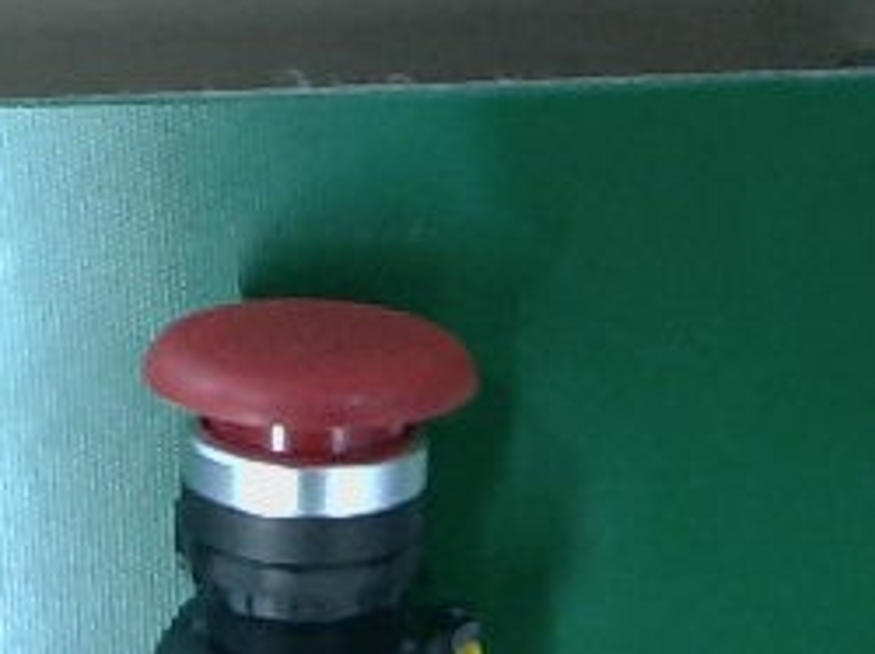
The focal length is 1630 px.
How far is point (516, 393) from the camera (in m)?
0.208
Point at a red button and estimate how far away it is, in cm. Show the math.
Pixel: (288, 379)
Endpoints: (144, 368), (469, 393)
Size in the image = sqrt((469 - 144)^2 + (393 - 368)^2) = 326 px
Real size: about 4.0 cm
Depth = focal length * real size / size in the image = 1630 * 4.0 / 326 = 20.0 cm
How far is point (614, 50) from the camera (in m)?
0.272
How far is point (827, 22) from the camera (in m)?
0.268
